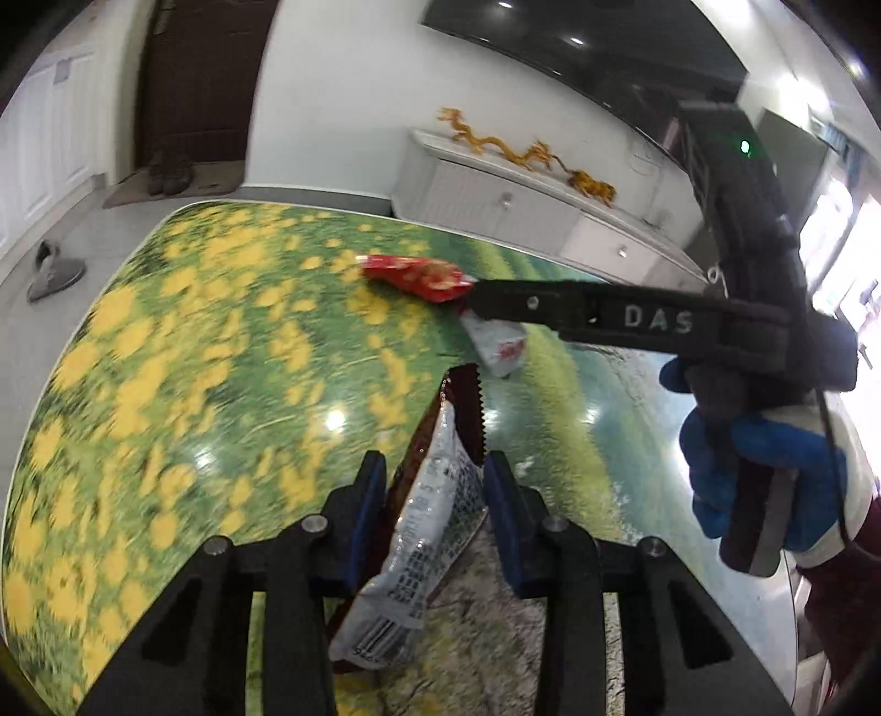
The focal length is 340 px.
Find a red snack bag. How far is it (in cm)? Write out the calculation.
Location: (422, 278)
Edge pixels: (406, 293), (420, 257)
Apparent span = sqrt((420 - 406)^2 + (293 - 257)^2) = 39 px
True span: about 2.3 cm
Distance from the camera = focal length * true span / apparent span = 340 * 2.3 / 39 = 20.1 cm
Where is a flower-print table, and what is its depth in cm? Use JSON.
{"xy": [165, 341], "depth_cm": 13.1}
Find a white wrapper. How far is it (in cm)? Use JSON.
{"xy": [498, 344], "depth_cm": 18.6}
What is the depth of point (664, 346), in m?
0.083
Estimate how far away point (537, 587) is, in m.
0.062
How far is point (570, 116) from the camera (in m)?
1.013
